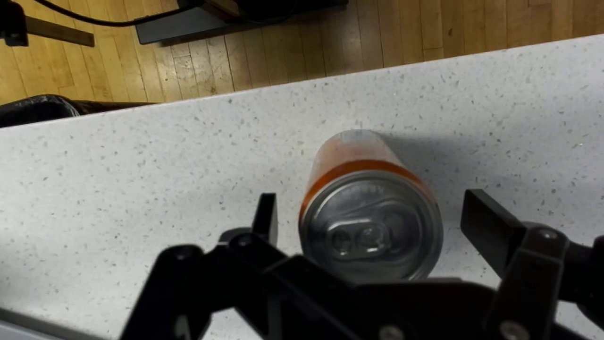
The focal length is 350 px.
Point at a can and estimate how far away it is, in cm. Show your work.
Location: (370, 223)
Edges: (300, 210), (435, 201)
Apparent size = sqrt((435 - 300)**2 + (210 - 201)**2) = 135 px
Physical size ~ 5.1 cm
Depth = focal length * physical size / apparent size = 350 * 5.1 / 135 = 13.2 cm
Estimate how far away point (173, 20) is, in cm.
104.4
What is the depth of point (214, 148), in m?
0.235
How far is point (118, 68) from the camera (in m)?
1.176
